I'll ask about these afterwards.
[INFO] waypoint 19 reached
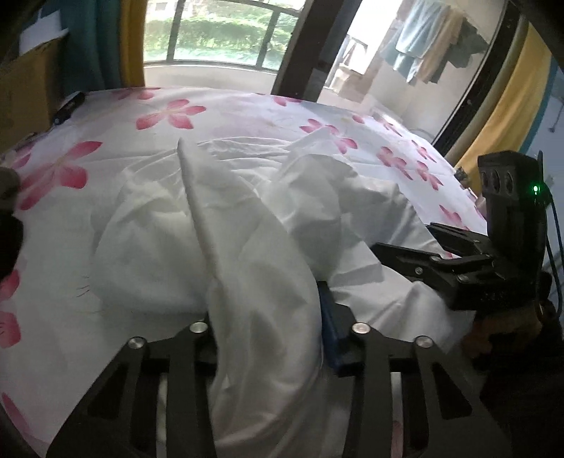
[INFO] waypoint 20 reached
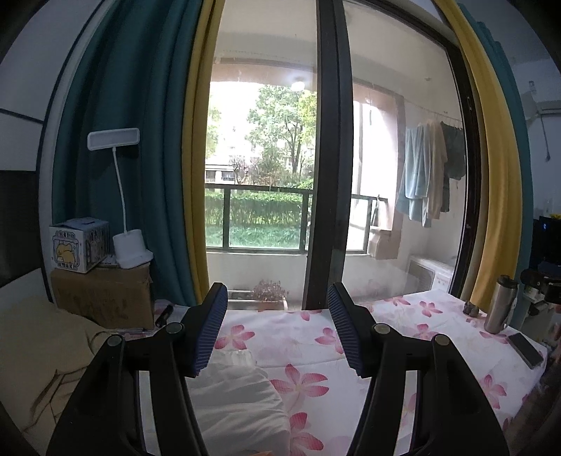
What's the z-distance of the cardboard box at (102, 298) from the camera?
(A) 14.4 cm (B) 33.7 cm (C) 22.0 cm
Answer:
B
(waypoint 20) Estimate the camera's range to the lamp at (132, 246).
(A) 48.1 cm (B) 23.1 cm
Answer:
A
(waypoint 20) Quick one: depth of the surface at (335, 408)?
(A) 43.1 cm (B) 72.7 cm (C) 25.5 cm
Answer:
C
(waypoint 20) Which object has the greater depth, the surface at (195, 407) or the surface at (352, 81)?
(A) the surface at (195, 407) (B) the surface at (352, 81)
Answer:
B
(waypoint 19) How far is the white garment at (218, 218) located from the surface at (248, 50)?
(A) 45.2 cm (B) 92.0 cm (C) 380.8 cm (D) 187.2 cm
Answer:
D
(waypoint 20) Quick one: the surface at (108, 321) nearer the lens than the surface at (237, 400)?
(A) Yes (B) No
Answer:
B
